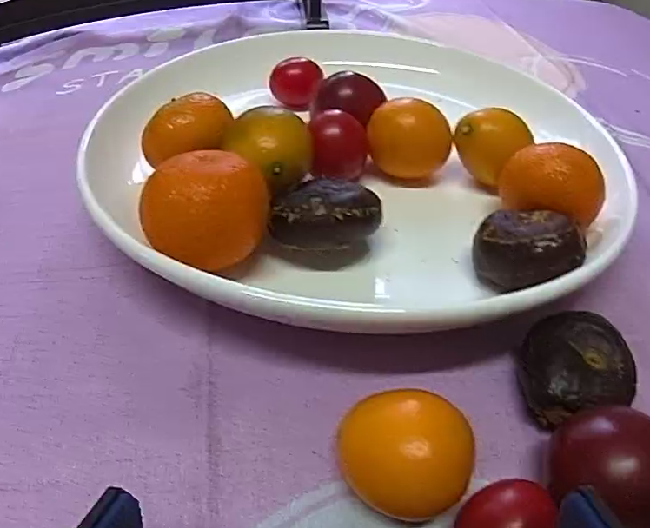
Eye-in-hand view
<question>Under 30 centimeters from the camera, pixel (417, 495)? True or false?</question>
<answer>true</answer>
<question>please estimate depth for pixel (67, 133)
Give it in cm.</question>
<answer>About 28.9 centimeters from the camera.</answer>
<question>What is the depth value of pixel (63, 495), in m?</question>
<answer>0.139 meters or so.</answer>
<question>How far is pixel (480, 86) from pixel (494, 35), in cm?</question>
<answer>My estimate is 12.9 centimeters.</answer>
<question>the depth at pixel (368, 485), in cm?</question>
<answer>I'd say 12.6 centimeters.</answer>
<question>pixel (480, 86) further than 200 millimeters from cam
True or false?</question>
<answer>true</answer>
